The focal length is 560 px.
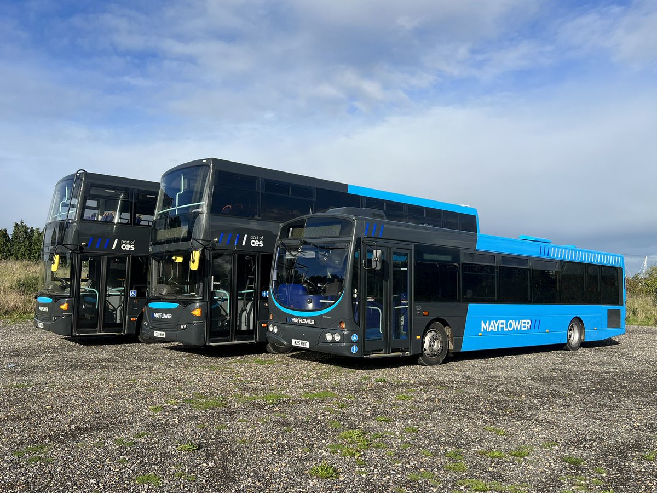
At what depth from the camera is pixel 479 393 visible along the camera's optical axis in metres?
8.86

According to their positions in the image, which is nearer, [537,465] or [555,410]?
[537,465]

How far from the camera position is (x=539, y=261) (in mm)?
14797

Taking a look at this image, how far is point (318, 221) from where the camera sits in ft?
37.0

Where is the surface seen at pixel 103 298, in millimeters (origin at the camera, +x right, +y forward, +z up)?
(-5711, 14211, -1325)

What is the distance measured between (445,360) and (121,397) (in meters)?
7.47

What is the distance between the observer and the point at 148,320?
1284cm

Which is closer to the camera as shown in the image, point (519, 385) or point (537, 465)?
point (537, 465)

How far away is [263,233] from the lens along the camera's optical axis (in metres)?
13.0

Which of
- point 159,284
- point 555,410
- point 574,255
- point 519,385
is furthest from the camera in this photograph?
point 574,255

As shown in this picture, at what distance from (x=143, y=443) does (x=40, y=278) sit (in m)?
10.7

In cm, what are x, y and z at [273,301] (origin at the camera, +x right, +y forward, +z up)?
(-114, 1162, -114)

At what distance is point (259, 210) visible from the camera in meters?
13.1

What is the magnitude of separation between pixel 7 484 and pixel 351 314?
645 cm

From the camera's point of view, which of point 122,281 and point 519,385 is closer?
point 519,385

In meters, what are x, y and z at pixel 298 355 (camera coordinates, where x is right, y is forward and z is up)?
(-0.71, 13.13, -2.55)

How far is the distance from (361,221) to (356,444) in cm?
546

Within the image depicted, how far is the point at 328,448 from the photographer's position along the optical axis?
226 inches

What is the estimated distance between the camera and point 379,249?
10.9 m

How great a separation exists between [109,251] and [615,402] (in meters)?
11.7

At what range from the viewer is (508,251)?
14.0 metres

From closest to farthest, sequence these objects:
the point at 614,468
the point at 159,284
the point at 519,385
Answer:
the point at 614,468 → the point at 519,385 → the point at 159,284

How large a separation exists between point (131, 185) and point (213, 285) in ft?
15.0
